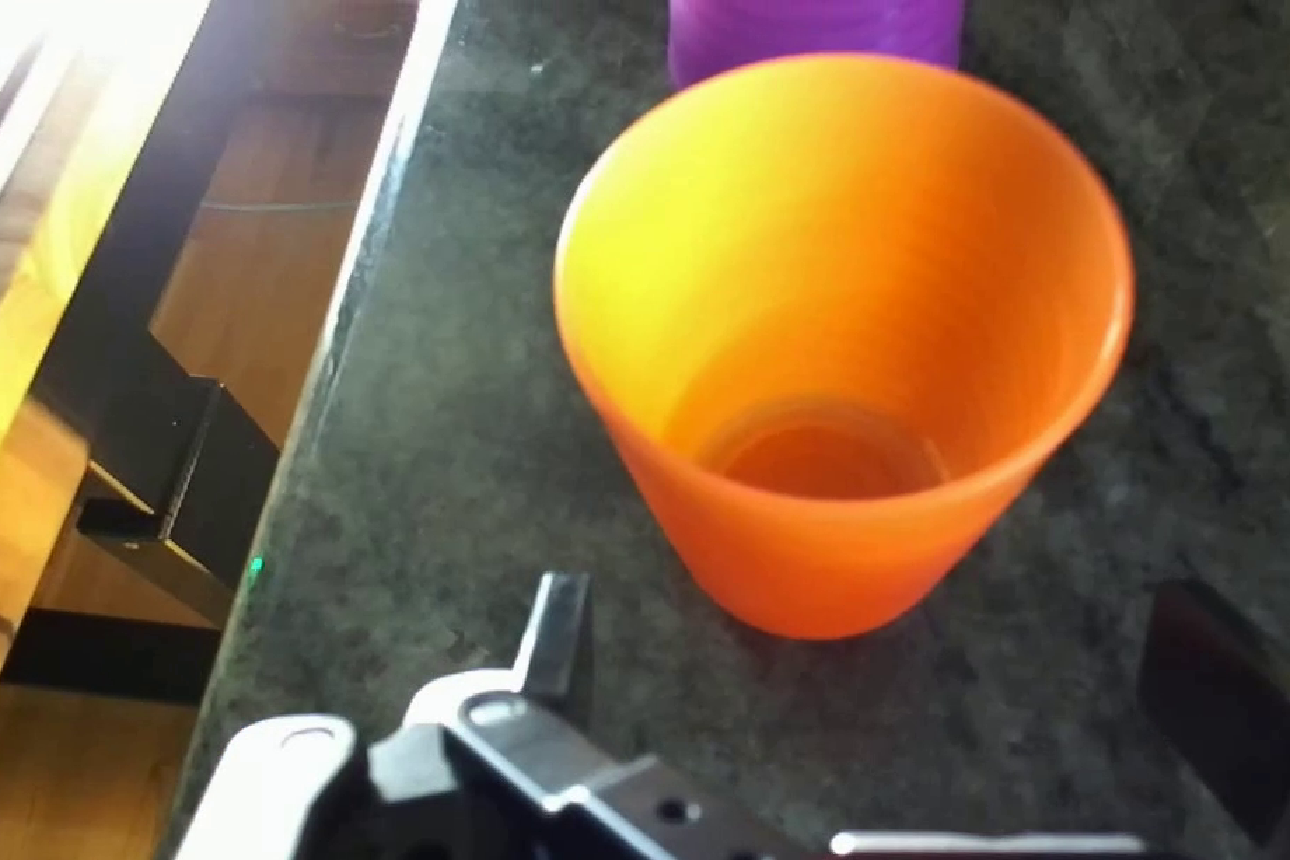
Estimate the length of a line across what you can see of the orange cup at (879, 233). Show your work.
Physical span: about 7.7 cm
Opposite edges: (616, 448), (1031, 110)
Span in pixels = sqrt((1031 - 616)^2 + (448 - 110)^2) = 535 px
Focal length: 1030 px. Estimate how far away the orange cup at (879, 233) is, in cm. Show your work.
Distance = focal length * physical span / span in pixels = 1030 * 7.7 / 535 = 14.8 cm
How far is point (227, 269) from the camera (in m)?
1.39
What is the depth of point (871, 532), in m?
0.13
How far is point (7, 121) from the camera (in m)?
0.43
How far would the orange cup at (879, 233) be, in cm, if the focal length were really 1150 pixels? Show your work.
Distance = focal length * physical span / span in pixels = 1150 * 7.7 / 535 = 16.6 cm
